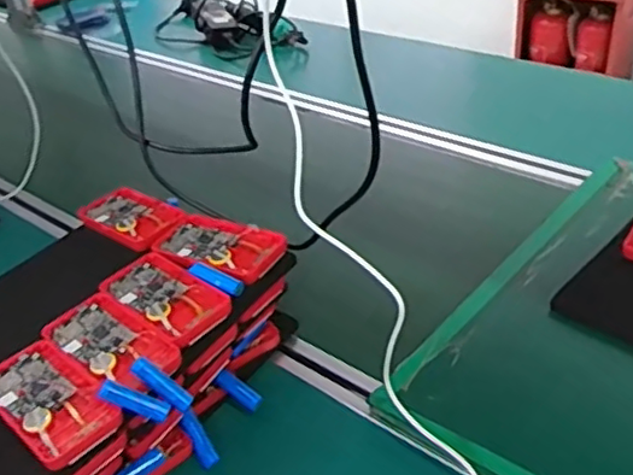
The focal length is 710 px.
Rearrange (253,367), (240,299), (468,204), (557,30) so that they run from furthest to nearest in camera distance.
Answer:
(557,30) → (468,204) → (253,367) → (240,299)

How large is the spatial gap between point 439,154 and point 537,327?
1.085 ft

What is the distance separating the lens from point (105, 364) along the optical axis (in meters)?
0.55

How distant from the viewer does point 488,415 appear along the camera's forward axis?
0.59 meters

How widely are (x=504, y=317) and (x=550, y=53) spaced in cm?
187.6

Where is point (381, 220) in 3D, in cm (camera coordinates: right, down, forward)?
(8.6, -2.3, 93.7)

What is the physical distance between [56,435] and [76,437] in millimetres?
17

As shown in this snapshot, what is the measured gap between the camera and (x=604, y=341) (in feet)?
2.12

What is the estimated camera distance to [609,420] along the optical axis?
0.59m

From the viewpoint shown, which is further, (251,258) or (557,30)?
(557,30)

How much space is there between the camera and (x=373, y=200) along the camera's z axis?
93.9cm

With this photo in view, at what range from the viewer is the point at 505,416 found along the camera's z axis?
595 mm

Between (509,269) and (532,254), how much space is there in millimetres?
38

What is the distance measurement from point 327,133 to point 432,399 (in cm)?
58.0

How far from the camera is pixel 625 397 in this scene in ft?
1.98

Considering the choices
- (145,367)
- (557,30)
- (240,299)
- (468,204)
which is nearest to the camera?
(145,367)

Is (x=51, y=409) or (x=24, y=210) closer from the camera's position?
(x=51, y=409)

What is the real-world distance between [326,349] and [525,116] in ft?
2.77

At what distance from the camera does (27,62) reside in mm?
1716

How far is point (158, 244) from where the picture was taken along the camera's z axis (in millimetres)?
666

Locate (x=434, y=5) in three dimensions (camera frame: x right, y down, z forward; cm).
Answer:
(42.9, -84.3, 259.6)

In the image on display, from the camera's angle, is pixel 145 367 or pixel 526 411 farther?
pixel 526 411

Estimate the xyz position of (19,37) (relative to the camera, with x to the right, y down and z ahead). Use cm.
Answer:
(-70.5, -47.4, 168.3)
